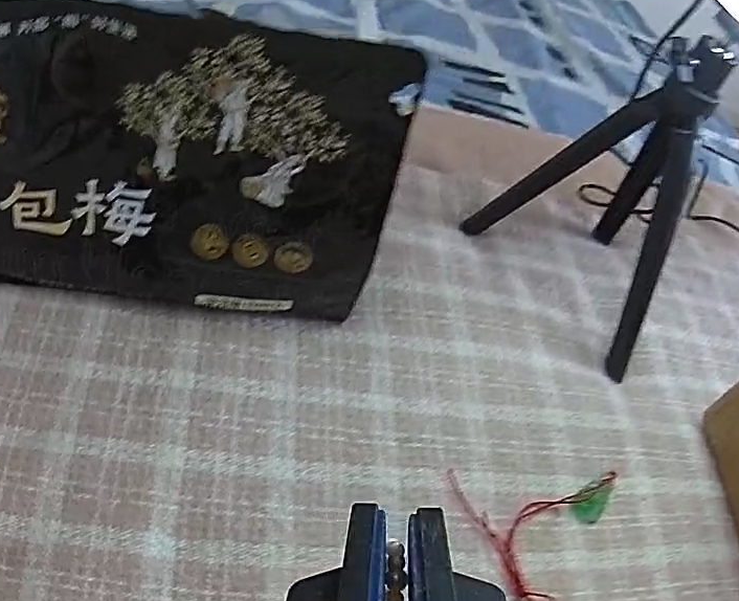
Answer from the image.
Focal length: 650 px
Is the spot at column 655, row 507 less than 70 centimeters out from the lens? Answer yes or no. Answer: yes
At what distance from the camera does the spot at column 361, row 402 appear? Answer: ~30.8 centimeters
Between the spot at column 80, row 490 and the spot at column 75, row 337, which is further from where the shot was taken? Answer: the spot at column 75, row 337
